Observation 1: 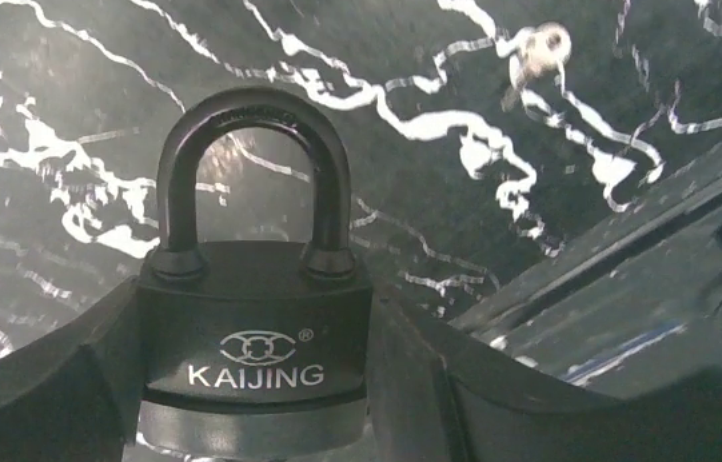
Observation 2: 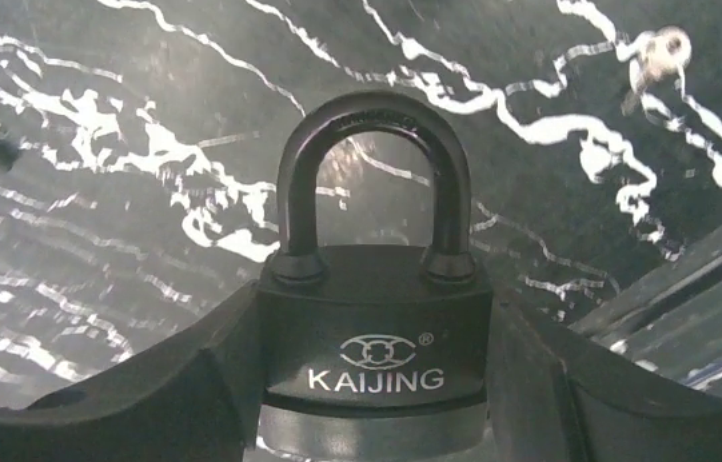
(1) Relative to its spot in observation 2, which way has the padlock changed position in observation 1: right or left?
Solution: Left
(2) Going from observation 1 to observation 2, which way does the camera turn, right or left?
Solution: Left
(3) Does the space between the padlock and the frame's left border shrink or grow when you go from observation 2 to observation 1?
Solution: Shrink
